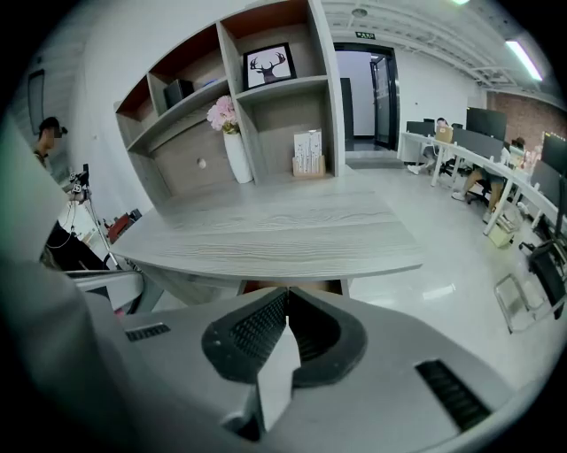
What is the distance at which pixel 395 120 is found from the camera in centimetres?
200.3

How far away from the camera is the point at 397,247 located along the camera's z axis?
15.2cm

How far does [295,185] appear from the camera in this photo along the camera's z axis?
1.224 feet

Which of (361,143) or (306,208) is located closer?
(306,208)

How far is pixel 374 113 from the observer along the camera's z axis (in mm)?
2573

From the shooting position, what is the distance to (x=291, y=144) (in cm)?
45.2

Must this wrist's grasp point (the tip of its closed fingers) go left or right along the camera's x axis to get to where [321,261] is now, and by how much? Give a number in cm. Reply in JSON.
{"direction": "right", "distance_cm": 5.0}

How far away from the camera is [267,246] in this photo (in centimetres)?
20.1

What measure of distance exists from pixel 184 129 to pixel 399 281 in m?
1.370

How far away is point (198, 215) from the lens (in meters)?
0.338

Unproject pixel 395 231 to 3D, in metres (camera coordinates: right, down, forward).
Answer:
(0.168, 0.014, 0.174)

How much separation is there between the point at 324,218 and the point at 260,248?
0.119 m

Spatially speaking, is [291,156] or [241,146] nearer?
[241,146]

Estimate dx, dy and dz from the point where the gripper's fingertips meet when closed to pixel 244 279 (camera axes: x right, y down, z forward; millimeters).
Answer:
(-50, 23, 60)

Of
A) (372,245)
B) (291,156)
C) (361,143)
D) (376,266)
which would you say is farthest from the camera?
(361,143)

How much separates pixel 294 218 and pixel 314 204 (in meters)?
0.060

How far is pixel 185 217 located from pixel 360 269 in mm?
449

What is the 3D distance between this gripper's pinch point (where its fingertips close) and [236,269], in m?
0.092

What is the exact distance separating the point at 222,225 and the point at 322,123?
0.447 meters

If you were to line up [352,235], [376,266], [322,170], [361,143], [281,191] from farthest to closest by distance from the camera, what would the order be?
1. [361,143]
2. [322,170]
3. [281,191]
4. [352,235]
5. [376,266]

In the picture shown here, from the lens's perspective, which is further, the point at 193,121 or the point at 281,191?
the point at 193,121

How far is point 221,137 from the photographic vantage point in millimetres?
450

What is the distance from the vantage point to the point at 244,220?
27.1cm

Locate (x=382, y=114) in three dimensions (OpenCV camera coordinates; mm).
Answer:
(2283, -2594, 2265)

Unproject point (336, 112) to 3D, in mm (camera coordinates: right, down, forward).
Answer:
(126, -282, 275)

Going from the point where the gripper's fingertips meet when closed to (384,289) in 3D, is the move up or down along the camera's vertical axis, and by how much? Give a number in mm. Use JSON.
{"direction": "down", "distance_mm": 343}

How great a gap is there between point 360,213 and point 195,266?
296 millimetres
